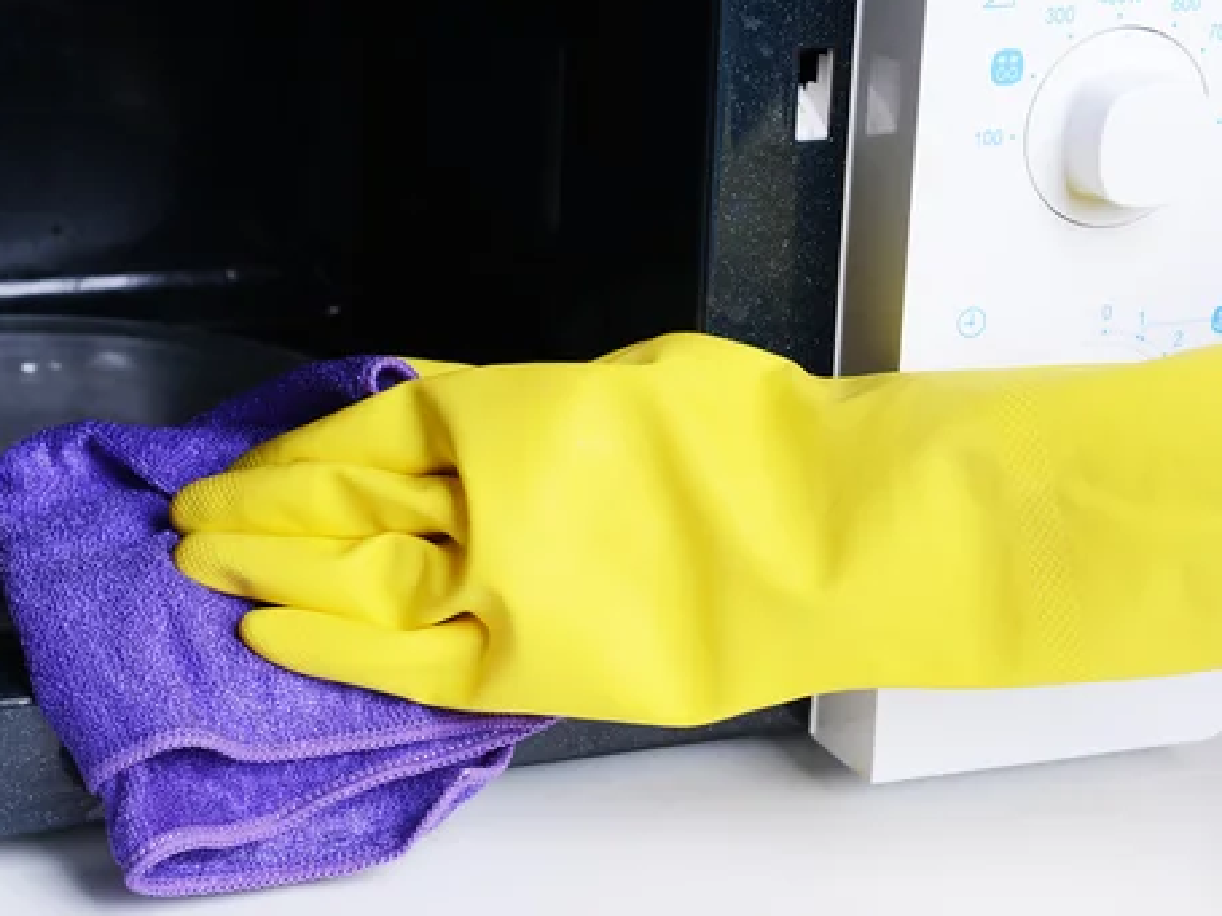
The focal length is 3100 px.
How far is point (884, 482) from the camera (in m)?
0.850
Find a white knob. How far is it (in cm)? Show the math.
Pixel: (1121, 127)
Edge pixels: (1056, 210), (1183, 47)
Size in pixels = √((1183 - 1056)² + (210 - 47)²) = 207 px
True size ≈ 5.9 cm
Distance from the camera = focal length × true size / size in pixels = 3100 × 5.9 / 207 = 88.4 cm
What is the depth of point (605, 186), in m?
0.994
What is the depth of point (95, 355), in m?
1.136
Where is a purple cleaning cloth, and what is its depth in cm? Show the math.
Pixel: (189, 670)
Edge pixels: (44, 433), (355, 868)
Size in pixels = √((355 - 44)² + (868 - 433)²) = 535 px
True size ≈ 14.8 cm
Distance from the camera = focal length × true size / size in pixels = 3100 × 14.8 / 535 = 85.8 cm
